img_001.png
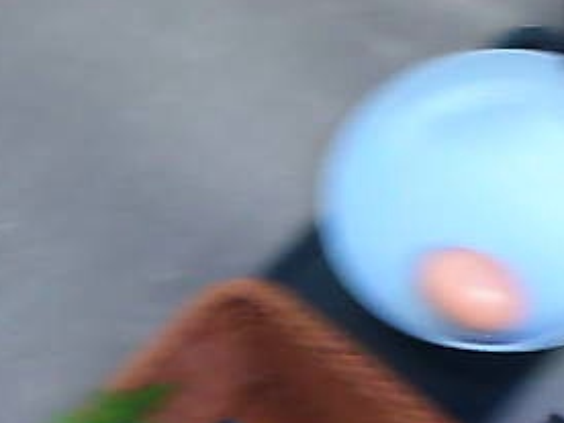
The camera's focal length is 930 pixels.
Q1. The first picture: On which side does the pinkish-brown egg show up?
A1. right

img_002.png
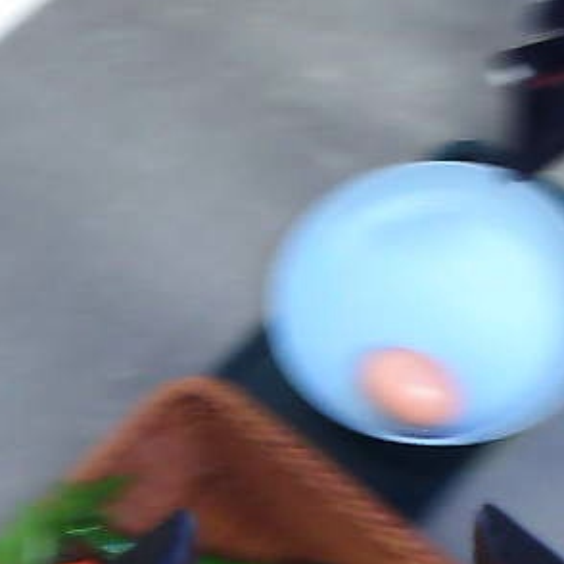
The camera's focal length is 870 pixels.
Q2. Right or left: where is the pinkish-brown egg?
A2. right

